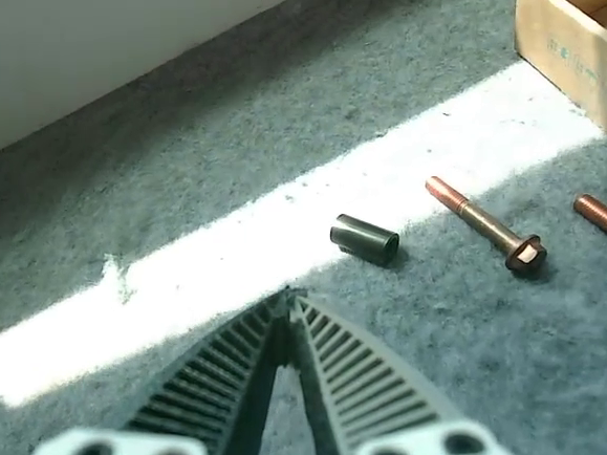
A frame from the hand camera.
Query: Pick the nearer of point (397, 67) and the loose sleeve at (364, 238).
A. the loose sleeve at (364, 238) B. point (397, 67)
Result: A. the loose sleeve at (364, 238)
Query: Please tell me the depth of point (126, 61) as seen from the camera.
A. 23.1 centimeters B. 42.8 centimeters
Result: B. 42.8 centimeters
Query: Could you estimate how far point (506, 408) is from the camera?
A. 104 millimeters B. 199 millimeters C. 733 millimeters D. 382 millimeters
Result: B. 199 millimeters
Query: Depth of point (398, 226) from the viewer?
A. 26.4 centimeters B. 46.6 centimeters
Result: A. 26.4 centimeters
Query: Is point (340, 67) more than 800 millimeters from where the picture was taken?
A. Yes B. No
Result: B. No
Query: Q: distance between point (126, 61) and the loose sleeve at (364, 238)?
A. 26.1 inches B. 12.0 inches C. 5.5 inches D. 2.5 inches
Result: B. 12.0 inches
